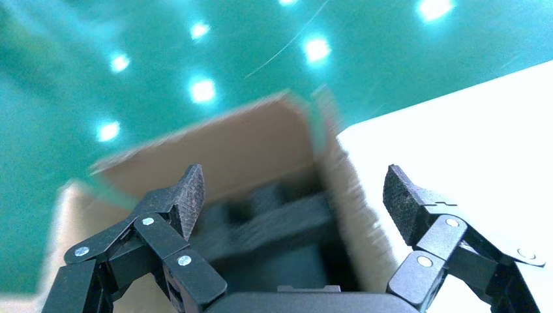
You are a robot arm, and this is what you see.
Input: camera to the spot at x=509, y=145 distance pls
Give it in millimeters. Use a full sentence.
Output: In camera coordinates, the spot at x=509, y=145 has a depth of 369 millimeters.
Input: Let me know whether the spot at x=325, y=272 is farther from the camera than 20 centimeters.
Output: yes
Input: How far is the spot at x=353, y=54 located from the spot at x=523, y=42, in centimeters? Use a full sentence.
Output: The distance from the spot at x=353, y=54 to the spot at x=523, y=42 is 23.9 centimeters.
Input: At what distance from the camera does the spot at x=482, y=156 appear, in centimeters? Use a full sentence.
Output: The spot at x=482, y=156 appears at a camera distance of 37.4 centimeters.
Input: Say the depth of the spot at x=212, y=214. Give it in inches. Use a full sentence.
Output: The camera is separated from the spot at x=212, y=214 by 15.0 inches.
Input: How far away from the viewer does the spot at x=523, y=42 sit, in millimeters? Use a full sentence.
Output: The estimated depth of the spot at x=523, y=42 from the camera is 406 millimeters.
